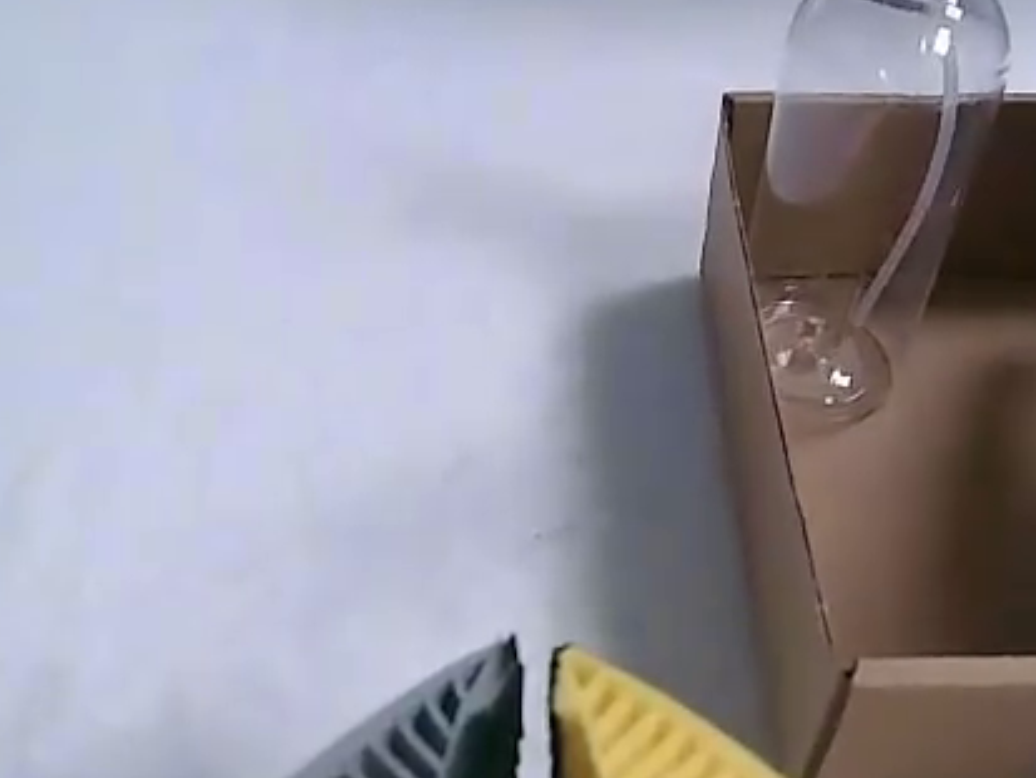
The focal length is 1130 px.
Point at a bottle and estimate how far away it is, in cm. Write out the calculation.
Location: (894, 69)
Edge pixels: (777, 104), (984, 144)
Span in pixels = sqrt((984 - 777)**2 + (144 - 104)**2) = 211 px
True span ~ 4.1 cm
Depth = focal length * true span / span in pixels = 1130 * 4.1 / 211 = 22.0 cm
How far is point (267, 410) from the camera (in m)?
0.267
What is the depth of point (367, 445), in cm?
26.1
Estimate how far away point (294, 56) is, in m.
0.366
